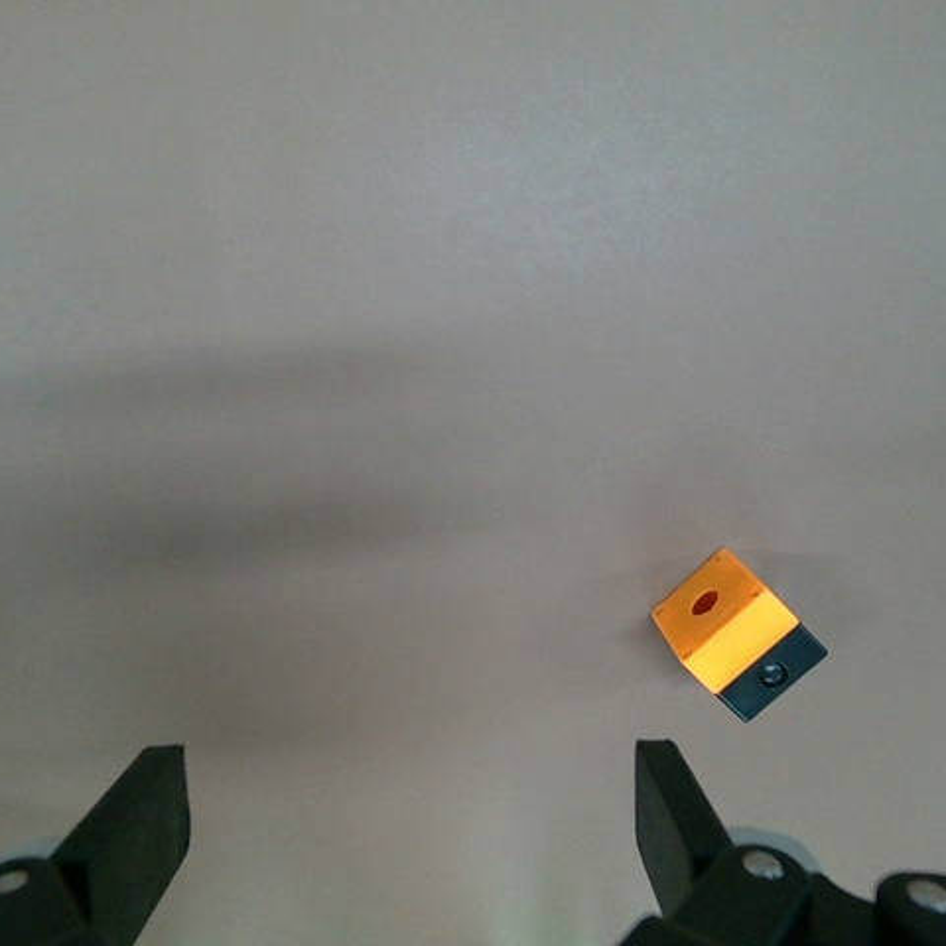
Operator: Which way to the orange cube at 724,613 from the tool tip, left or right?
Robot: right
Operator: How far in front of the end effector tip, along its axis, is the orange cube at 724,613? Give it in millimeters. Just the number.
Robot: 317
